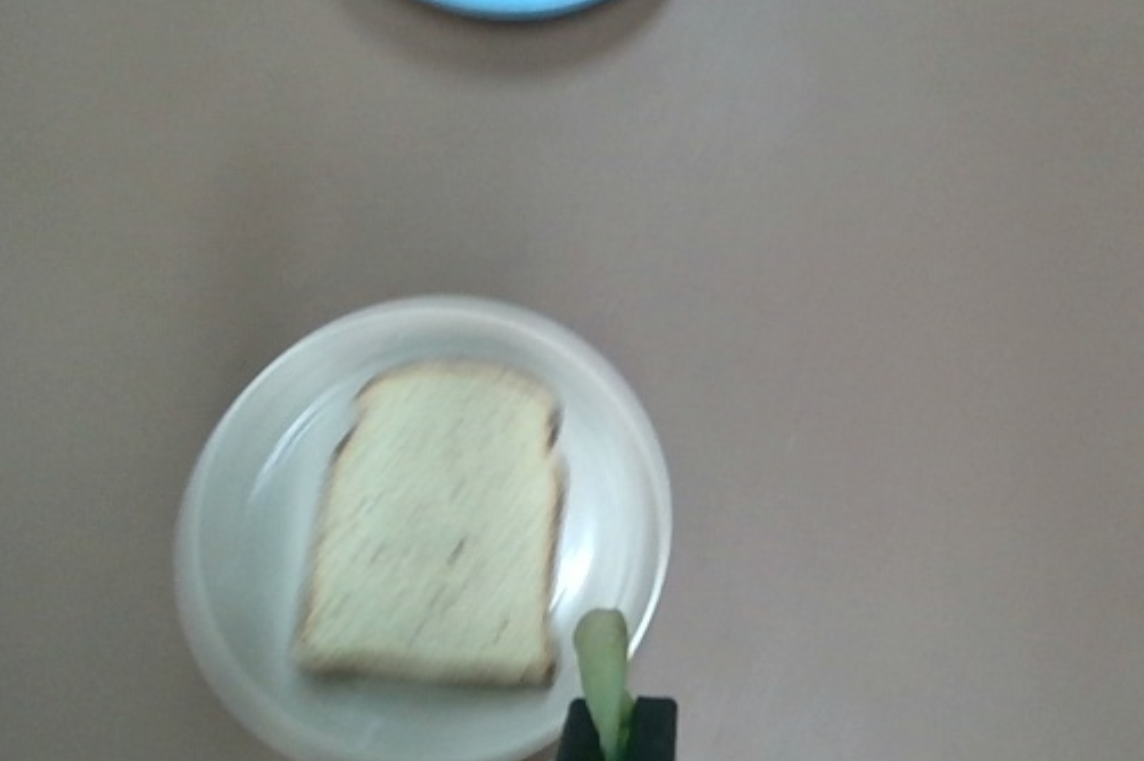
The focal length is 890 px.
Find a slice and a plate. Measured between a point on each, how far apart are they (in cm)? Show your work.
Slice: pixel (447, 477), depth: about 37.5 cm
Plate: pixel (251, 504), depth: about 37.0 cm
Difference in the image plane: about 8.2 cm
Depth difference = 37.5 - 37.0 = 0.5 cm
Distance = sqrt(difference in the image plane^2 + depth difference^2) = sqrt(8.2^2 + 0.5^2) = 8.2 cm
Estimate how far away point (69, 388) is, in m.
0.385
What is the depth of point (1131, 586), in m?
0.426
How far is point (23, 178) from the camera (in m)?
0.403
